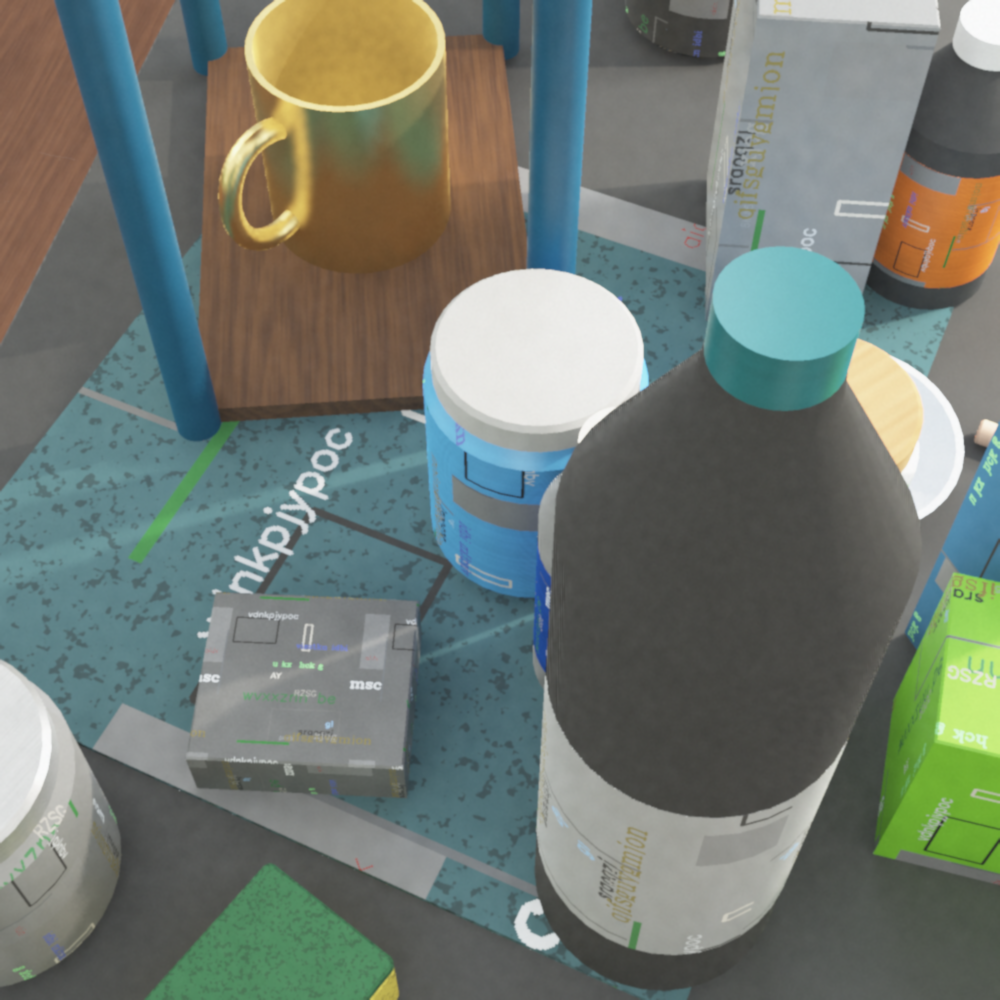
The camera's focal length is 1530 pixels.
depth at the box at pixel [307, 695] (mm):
570
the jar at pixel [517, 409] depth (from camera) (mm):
536
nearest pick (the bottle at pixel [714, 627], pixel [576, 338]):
bottle at pixel [714, 627]
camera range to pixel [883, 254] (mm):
700
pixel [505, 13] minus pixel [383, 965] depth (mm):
280
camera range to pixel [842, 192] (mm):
636
